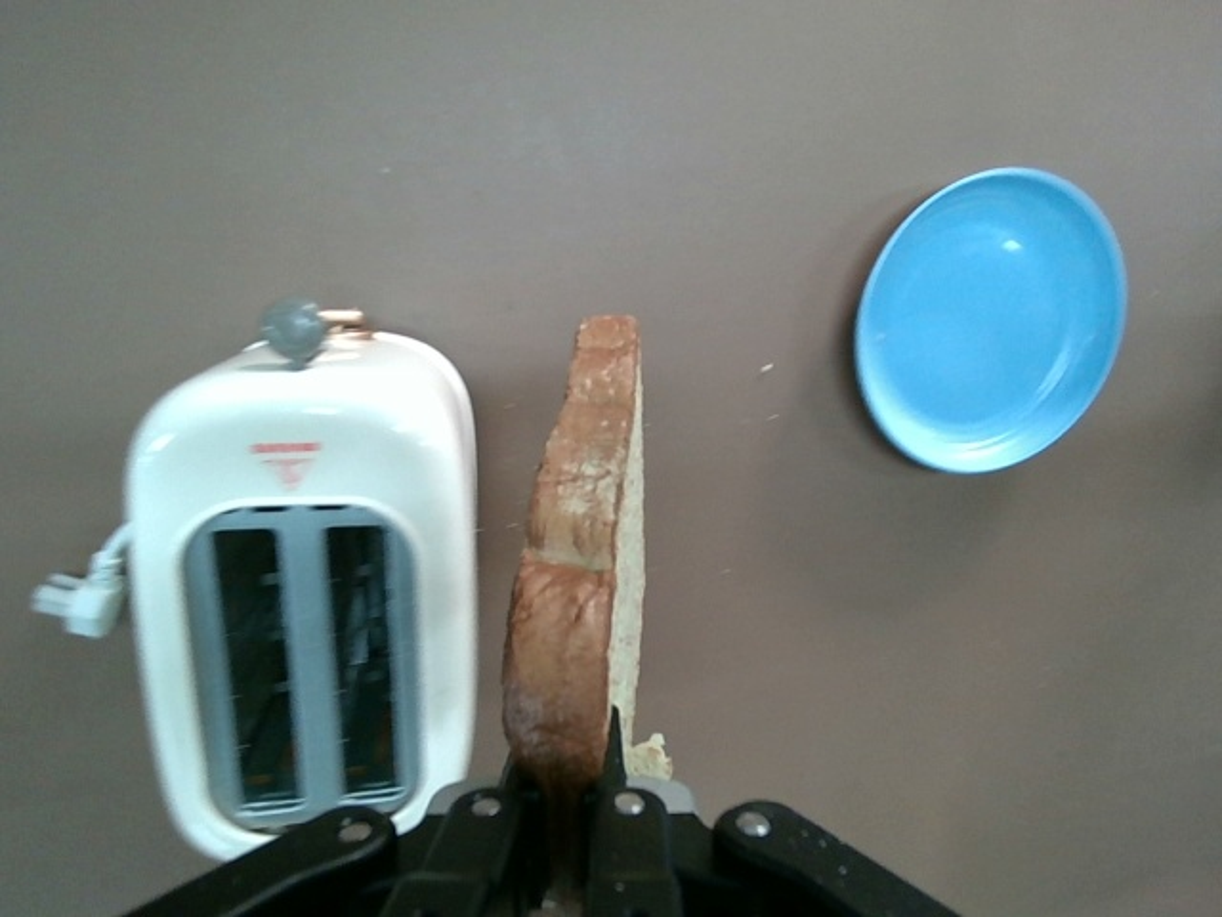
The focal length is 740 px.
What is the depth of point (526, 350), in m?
0.448
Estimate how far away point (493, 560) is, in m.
0.478
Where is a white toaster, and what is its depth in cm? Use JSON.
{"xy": [296, 572], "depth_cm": 29.5}
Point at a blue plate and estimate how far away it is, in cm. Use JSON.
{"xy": [990, 316], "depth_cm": 50.3}
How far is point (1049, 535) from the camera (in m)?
0.571
